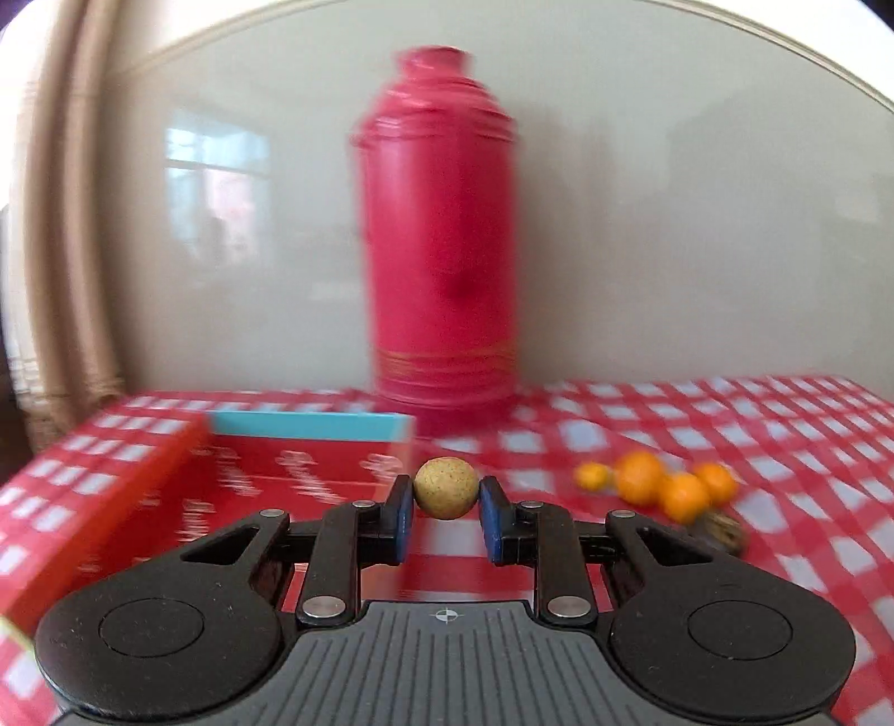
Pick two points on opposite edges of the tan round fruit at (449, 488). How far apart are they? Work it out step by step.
Actual span ≈ 2.0 cm
Opposite edges: (413, 488), (478, 488)
Span in pixels = 478 - 413 = 65 px
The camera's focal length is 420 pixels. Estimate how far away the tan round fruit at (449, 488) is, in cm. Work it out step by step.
Distance = focal length * actual span / span in pixels = 420 * 2.0 / 65 = 12.9 cm
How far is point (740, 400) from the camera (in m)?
0.40
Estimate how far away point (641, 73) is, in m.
0.36
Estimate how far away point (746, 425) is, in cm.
34.4
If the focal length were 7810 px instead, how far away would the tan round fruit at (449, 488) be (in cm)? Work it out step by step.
Distance = focal length * actual span / span in pixels = 7810 * 2.0 / 65 = 240.3 cm
